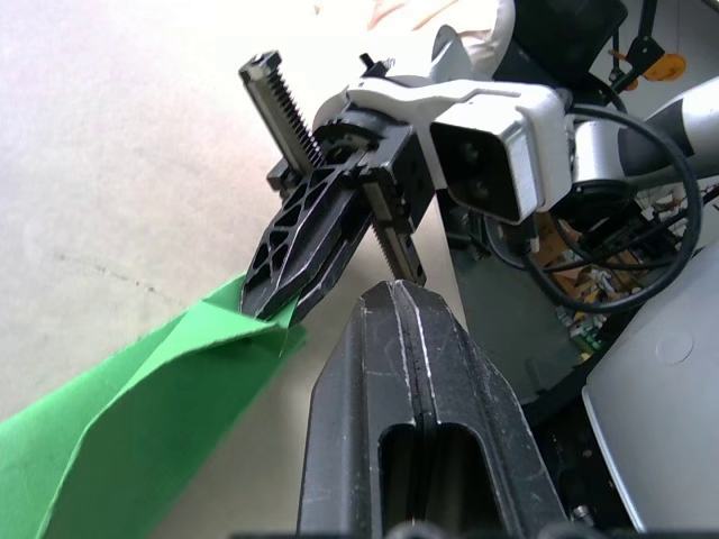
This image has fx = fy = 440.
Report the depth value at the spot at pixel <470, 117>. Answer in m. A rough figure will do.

0.16 metres.

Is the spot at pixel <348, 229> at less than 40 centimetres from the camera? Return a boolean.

True

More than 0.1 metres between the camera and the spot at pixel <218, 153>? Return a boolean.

True

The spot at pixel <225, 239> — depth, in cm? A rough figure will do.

19 centimetres.

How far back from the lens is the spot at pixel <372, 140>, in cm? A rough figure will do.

18 centimetres.

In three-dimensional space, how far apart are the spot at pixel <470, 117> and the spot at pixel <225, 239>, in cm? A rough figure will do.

11 centimetres.

